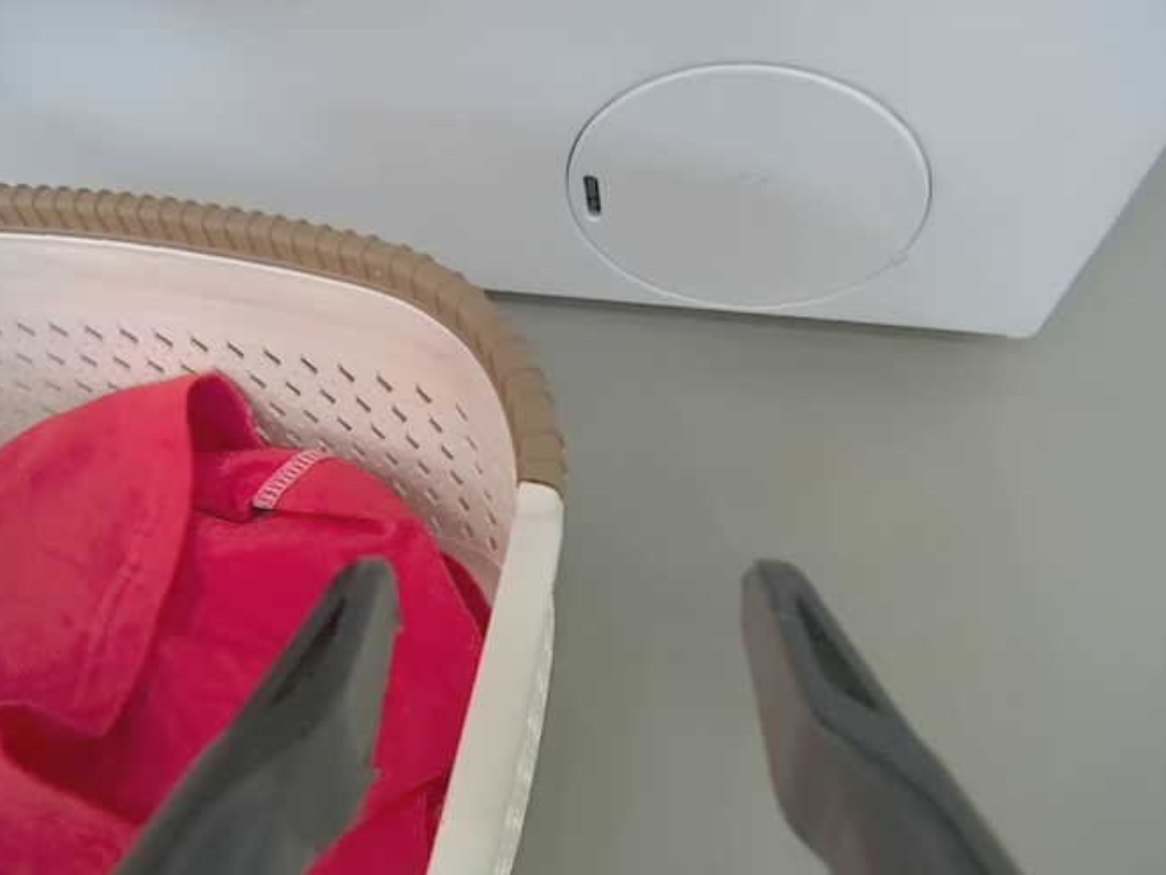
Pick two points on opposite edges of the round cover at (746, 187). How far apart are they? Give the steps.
True size ~ 13.3 cm
Opposite edges: (566, 187), (930, 187)
Size in the image = 930 - 566 = 364 px
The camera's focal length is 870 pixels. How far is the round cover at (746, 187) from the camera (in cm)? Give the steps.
Depth = focal length * true size / size in the image = 870 * 13.3 / 364 = 31.8 cm
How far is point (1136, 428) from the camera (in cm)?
35.2
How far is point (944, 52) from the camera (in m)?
0.261
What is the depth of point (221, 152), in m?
0.339
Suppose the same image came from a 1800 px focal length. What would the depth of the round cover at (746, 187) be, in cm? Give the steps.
Depth = focal length * true size / size in the image = 1800 * 13.3 / 364 = 65.8 cm
